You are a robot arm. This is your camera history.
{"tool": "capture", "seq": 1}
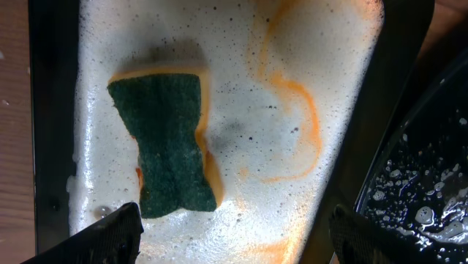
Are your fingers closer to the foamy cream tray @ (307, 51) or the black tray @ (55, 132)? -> The foamy cream tray.
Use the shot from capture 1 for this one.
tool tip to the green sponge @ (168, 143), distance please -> Roughly 0.062 m.
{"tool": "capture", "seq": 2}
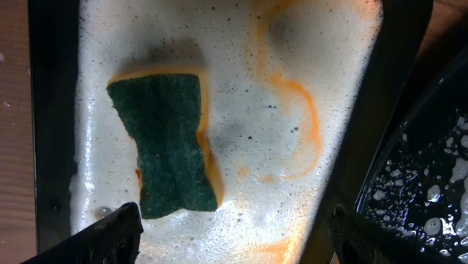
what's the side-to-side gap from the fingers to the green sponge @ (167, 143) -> Left 0.038 m.
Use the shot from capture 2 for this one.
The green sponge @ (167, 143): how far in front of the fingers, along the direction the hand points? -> Roughly 0.049 m.
